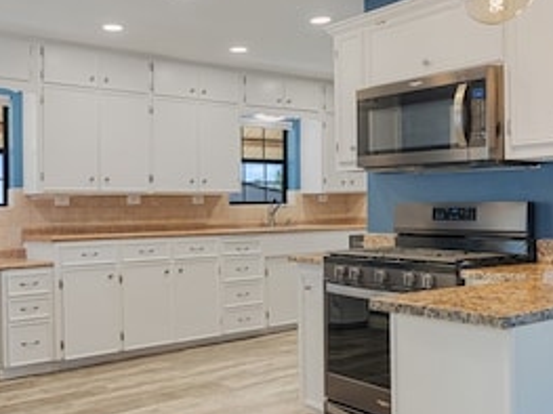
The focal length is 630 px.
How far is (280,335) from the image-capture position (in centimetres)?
590

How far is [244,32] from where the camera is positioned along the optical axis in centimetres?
496

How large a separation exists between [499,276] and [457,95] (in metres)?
0.92

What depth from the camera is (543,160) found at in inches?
122

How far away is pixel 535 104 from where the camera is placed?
9.50ft

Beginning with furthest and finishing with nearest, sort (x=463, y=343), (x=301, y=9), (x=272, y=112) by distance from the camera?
(x=272, y=112) > (x=301, y=9) > (x=463, y=343)

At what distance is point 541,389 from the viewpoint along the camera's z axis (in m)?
1.61

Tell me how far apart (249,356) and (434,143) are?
2.63m

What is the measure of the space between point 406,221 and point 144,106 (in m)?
2.76

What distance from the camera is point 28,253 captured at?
16.0 feet

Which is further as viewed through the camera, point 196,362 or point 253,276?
point 253,276

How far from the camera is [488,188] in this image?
3422mm

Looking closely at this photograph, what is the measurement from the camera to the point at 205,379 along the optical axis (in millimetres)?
4410

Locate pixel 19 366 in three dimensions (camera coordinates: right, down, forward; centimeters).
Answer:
(-187, 116, 444)

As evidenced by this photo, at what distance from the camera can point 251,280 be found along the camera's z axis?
5.78 metres

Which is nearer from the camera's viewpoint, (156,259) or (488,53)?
(488,53)

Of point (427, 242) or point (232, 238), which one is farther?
point (232, 238)

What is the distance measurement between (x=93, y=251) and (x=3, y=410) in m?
1.46

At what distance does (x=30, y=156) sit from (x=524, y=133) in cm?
359

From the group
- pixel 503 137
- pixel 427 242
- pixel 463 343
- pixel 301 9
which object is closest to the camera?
pixel 463 343

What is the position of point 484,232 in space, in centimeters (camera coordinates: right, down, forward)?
(105, 13, 333)

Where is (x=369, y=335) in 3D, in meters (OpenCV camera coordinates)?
(0.44, 0.63, 3.13)

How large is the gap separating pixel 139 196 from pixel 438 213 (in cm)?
313
